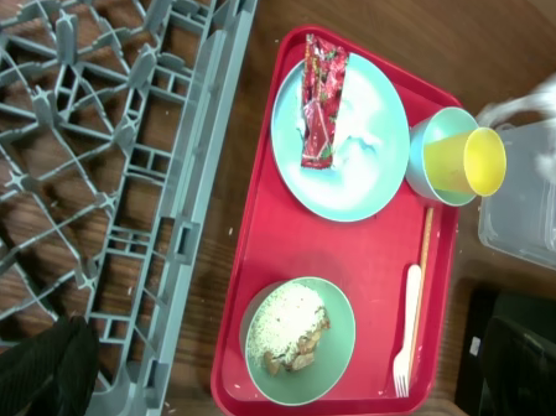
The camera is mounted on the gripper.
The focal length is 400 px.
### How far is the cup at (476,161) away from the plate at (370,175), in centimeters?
I'd say 11.5 centimeters.

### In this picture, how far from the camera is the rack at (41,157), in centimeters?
I'd estimate 31.8 centimeters.

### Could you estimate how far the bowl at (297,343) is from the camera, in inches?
The bowl at (297,343) sits about 16.3 inches away.

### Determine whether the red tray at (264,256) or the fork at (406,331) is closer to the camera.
It's the red tray.

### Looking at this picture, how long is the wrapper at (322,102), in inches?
5.2 inches, roughly.

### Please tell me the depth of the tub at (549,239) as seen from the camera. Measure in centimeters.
It's 64.0 centimeters away.

